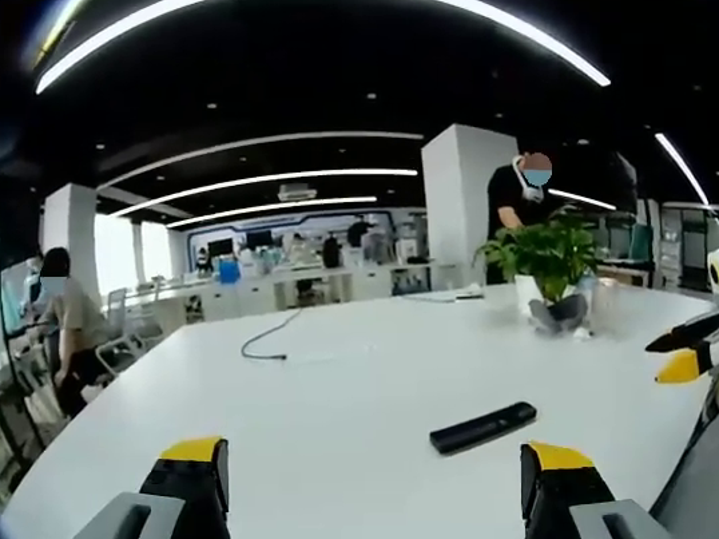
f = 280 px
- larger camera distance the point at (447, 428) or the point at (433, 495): the point at (447, 428)
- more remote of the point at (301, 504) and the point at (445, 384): the point at (445, 384)
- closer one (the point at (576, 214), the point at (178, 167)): the point at (576, 214)
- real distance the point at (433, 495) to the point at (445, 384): 23.9 cm
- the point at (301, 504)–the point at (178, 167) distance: 407.3 cm
